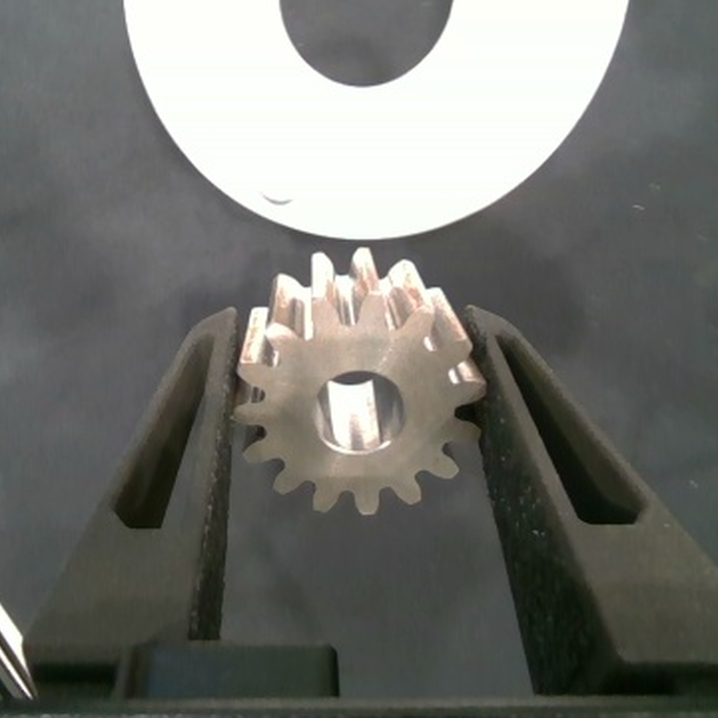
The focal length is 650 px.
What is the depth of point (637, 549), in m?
0.07
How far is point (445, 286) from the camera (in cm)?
20.8
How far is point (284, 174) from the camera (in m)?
0.19
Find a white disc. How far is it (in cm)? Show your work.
Position in the image: (356, 162)
Opposite edges: (162, 120), (577, 120)
Apparent span = 577 - 162 = 415 px
Physical span: about 12.1 cm
Depth = focal length * physical span / apparent span = 650 * 12.1 / 415 = 19.0 cm
